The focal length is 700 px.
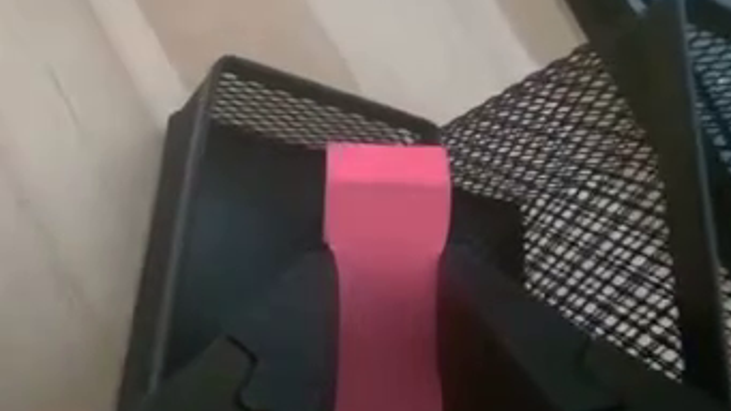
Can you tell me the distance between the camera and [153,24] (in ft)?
0.543

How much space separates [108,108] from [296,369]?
105 mm

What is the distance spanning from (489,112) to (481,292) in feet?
0.197

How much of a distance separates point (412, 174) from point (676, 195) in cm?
3.5

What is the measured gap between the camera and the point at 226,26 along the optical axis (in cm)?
17.6

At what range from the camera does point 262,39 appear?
0.594ft

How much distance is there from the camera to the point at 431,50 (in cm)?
21.1

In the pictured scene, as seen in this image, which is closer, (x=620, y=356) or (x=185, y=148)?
(x=620, y=356)

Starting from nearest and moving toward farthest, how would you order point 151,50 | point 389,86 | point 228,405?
1. point 228,405
2. point 151,50
3. point 389,86

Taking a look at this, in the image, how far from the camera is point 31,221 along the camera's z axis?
141 mm

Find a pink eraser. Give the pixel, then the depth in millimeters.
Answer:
[384,292], 103 millimeters

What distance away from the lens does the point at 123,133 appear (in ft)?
0.510

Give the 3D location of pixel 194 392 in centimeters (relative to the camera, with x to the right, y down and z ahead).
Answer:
(-1.6, 1.7, 6.3)

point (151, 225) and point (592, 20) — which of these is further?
point (592, 20)

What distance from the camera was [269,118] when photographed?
0.153 metres

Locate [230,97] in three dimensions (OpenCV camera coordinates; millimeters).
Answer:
(-28, -23, 143)

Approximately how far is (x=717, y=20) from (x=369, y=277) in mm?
68

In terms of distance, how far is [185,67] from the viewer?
0.167 m
